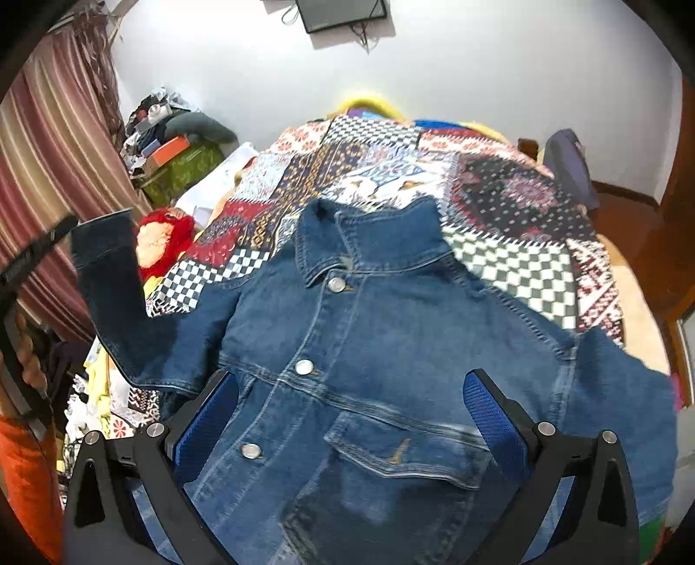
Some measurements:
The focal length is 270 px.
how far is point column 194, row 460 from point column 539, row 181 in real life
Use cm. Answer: Approximately 55cm.
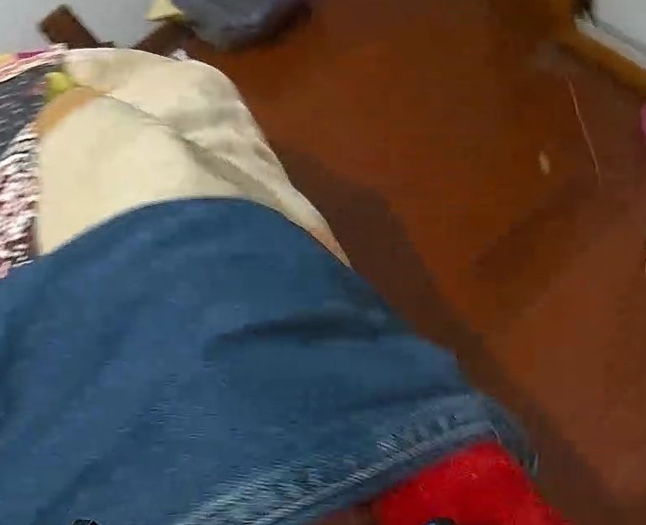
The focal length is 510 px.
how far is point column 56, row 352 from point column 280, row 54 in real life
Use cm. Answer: Approximately 124cm.
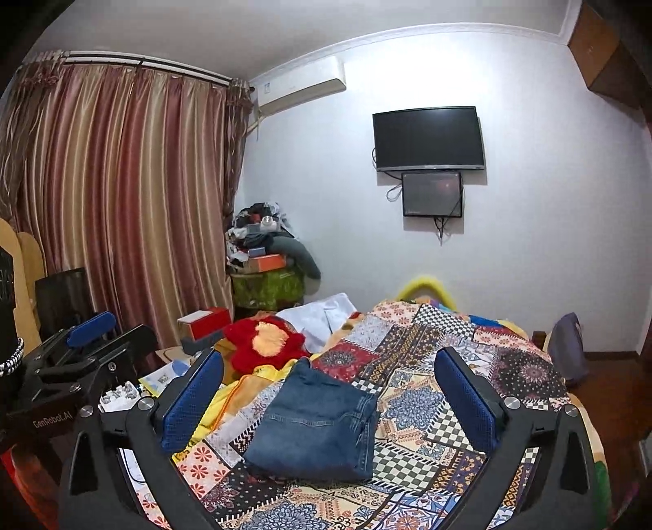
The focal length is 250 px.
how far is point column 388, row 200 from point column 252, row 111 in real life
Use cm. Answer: Approximately 173cm.
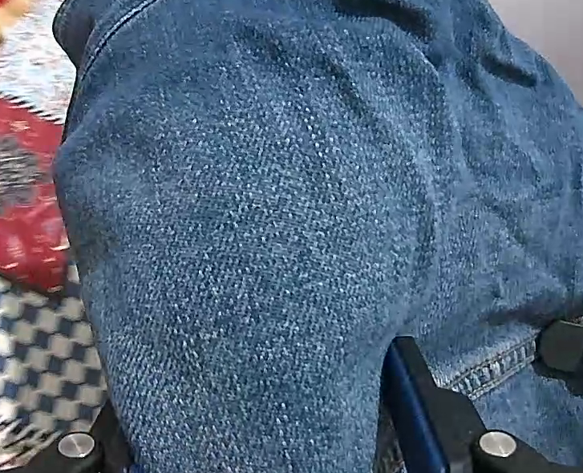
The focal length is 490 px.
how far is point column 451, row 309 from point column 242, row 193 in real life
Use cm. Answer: Approximately 8cm.
